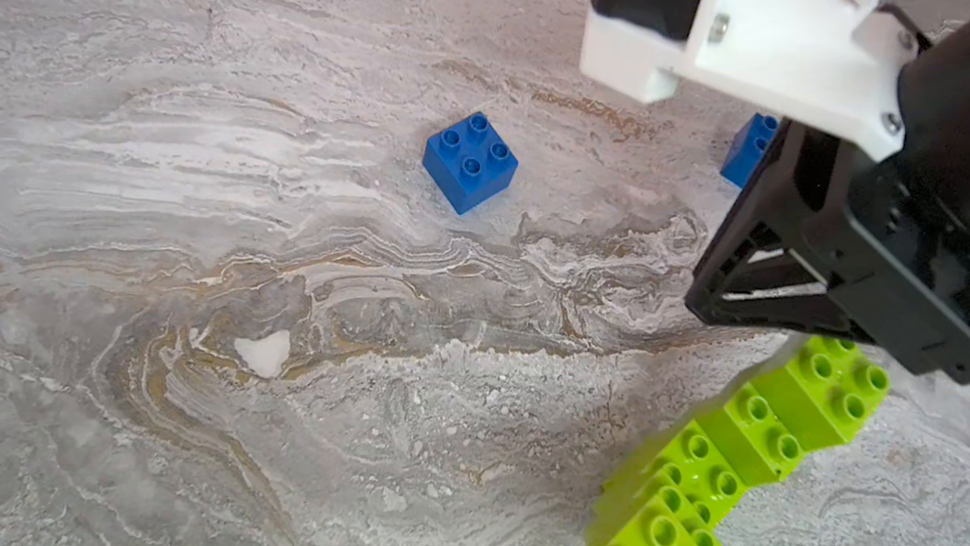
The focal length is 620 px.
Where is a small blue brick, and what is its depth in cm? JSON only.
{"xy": [469, 162], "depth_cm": 28.0}
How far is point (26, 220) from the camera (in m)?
0.248
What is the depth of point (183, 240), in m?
0.260
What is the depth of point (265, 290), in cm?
26.0
